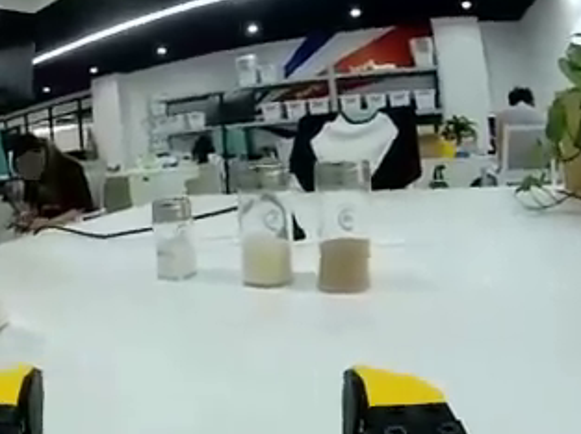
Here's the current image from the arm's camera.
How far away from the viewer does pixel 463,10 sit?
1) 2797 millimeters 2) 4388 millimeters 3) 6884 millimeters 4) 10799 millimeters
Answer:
2
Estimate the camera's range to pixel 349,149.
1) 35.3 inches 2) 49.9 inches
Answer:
2
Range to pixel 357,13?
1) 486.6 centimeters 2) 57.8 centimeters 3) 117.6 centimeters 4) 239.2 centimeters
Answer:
1
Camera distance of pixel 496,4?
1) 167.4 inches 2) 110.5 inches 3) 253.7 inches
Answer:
1
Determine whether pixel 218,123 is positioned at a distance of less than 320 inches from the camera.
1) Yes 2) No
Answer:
1
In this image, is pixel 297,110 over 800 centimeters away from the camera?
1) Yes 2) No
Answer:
2
